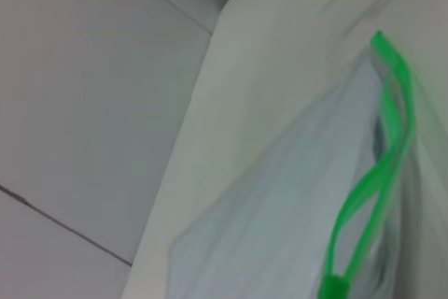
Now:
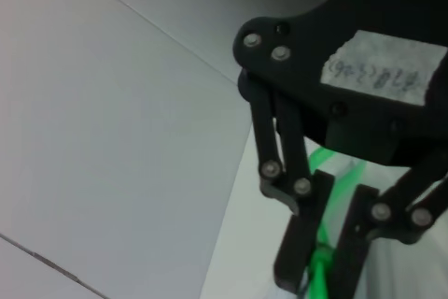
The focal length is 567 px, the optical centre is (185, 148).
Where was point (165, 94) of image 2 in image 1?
[117, 23]
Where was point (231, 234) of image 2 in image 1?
[179, 162]
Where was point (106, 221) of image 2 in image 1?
[55, 147]
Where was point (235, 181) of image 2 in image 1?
[186, 112]
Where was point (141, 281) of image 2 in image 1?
[89, 205]
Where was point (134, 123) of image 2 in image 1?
[85, 51]
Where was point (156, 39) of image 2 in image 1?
out of view
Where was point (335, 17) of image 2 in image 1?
out of view
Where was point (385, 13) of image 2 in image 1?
out of view
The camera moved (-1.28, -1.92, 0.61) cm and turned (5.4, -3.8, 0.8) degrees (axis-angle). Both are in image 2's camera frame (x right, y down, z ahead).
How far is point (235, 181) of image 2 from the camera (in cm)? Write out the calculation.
In image 1: (186, 112)
Lens distortion: small
Corrected for the turn = (186, 112) rotated by (-5.4, 3.8, -0.8) degrees = (224, 165)
Disparity in y = 165 − 181 = -16 px
Pixels from centre = 165 − 148 = 17 px
Depth = (focal length × move down − pixels from centre × move ahead) / disparity = (567 × (-1.92) − 17 × 0.61) / (-16) = (-1088.64 − 10.37) / (-16) = -1099.01 / (-16) = 68.7 cm
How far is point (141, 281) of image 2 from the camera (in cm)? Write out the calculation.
In image 1: (89, 205)
Lens distortion: small
Corrected for the turn = (89, 205) rotated by (-5.4, 3.8, -0.8) degrees = (127, 260)
Disparity in y = 260 − 281 = -21 px
Pixels from centre = 260 − 148 = 112 px
Depth = (focal length × move down − pixels from centre × move ahead) / disparity = (567 × (-1.92) − 112 × 0.61) / (-21) = (-1088.64 − 68.32) / (-21) = -1156.96 / (-21) = 55.1 cm
